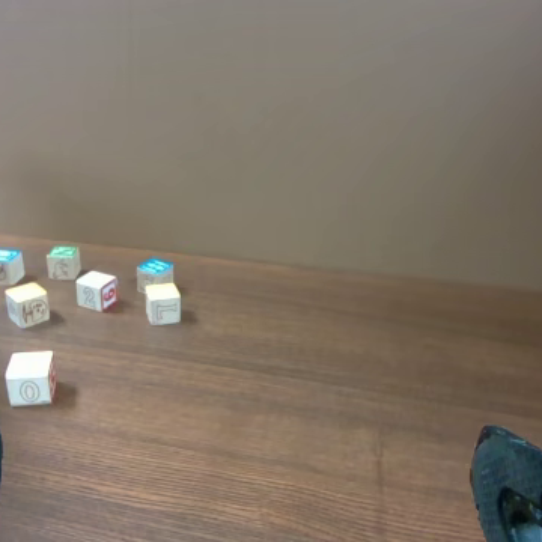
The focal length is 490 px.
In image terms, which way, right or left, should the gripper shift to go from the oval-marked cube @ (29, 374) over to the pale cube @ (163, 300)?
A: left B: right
B
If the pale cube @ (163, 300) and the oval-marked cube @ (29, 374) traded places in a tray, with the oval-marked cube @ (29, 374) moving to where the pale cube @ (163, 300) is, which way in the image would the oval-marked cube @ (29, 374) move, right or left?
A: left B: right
B
